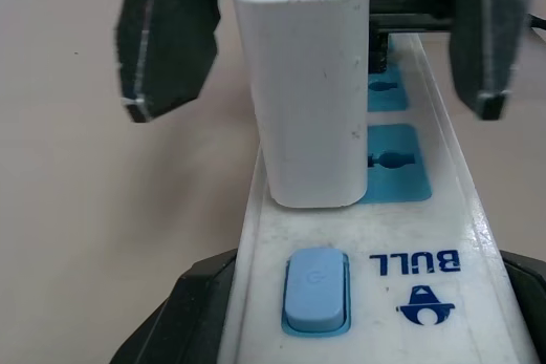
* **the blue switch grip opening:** 1.3 cm.
